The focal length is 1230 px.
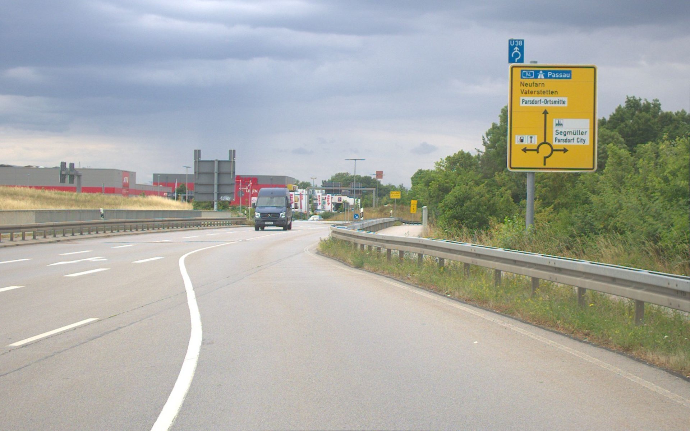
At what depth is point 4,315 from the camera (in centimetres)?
1635

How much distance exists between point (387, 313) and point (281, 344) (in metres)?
3.92

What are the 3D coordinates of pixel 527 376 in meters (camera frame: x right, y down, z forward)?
(1.61, 1.43, 10.72)

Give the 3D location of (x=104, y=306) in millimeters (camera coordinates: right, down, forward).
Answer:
(-3449, 1374, 17793)

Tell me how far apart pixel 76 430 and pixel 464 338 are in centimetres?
626

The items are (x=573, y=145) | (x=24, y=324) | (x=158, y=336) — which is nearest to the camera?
(x=158, y=336)

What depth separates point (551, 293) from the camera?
60.6 feet

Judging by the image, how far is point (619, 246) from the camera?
27.8 meters

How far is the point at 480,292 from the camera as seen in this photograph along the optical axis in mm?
19009

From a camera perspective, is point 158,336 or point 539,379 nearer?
point 539,379

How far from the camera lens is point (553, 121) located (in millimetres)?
32111

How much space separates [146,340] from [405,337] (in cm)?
286

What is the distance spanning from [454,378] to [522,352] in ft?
6.31

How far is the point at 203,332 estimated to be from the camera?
14283 mm

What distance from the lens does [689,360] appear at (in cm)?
1096

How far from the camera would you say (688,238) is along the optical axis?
2268 centimetres

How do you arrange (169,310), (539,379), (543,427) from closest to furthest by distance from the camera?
(543,427)
(539,379)
(169,310)

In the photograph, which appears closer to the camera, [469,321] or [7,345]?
[7,345]

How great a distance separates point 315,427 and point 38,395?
2.57 meters

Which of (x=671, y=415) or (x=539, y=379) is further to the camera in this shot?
(x=539, y=379)

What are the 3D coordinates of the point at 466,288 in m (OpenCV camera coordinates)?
(1.99, 1.23, 19.82)

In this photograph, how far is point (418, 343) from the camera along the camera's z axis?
13205 mm

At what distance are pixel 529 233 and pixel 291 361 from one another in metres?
20.3
